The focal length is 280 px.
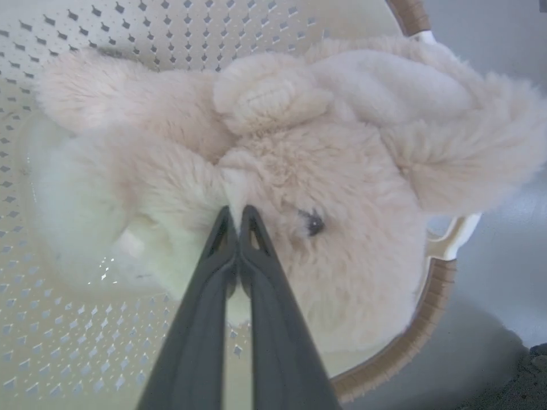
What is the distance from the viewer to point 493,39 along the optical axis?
348 mm

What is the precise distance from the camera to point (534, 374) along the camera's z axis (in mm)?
406

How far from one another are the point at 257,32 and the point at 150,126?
102 millimetres

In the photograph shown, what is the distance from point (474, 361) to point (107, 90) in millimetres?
524

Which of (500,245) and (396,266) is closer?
(396,266)

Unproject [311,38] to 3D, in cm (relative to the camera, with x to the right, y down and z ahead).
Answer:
(2.5, -10.9, 18.1)

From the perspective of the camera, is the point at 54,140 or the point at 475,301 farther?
the point at 475,301

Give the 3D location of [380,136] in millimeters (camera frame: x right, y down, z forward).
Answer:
(44, -28, 120)

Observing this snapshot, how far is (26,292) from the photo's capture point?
0.188 metres

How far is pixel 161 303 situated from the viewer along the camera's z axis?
24.8 cm

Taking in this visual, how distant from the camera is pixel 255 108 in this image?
12.5 centimetres

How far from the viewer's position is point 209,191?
11.2 cm

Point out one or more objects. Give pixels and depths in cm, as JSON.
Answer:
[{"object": "plush toy", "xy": [338, 171], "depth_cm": 11.6}]

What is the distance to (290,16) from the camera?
6.62 inches

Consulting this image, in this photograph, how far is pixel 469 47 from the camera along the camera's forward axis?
340 millimetres

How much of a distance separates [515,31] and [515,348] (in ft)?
1.397

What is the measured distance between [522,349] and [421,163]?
478mm
